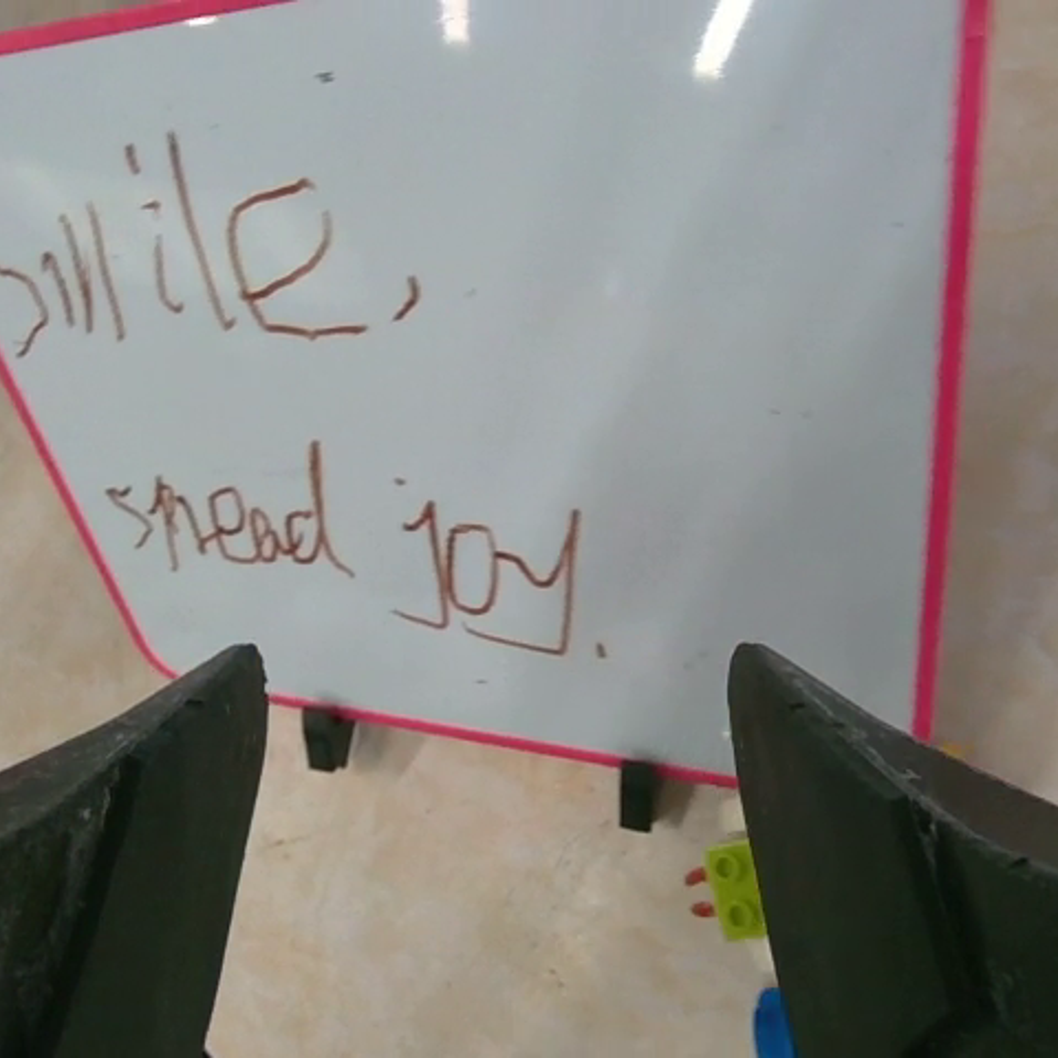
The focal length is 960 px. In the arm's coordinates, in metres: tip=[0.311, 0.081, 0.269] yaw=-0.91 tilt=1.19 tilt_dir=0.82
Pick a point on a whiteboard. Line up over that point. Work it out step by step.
Whiteboard: at (463, 287)
Where the gripper would land: (744, 761)
Error right in the image ≈ -0.048 m
Error up in the image ≈ 0.126 m
Image right, in the arm's axes = (cos(yaw), sin(yaw)) = (cos(-0.91), sin(-0.91)) = (0.614, -0.790)
Image up, in the arm's axes = (-sin(yaw), cos(yaw)) = (0.790, 0.614)
Move = error right · image right + error up · image up = -0.048 · (0.614, -0.790) + 0.126 · (0.790, 0.614) = (0.070, 0.115) m
Target = tip + move = (0.311, 0.081) + (0.070, 0.115) = (0.381, 0.196) m
Length of the move = √(0.070² + 0.115²) = 0.135 m
Lined up before moving (within 0.02 m)? 0.135 ≥ 0.02, so no
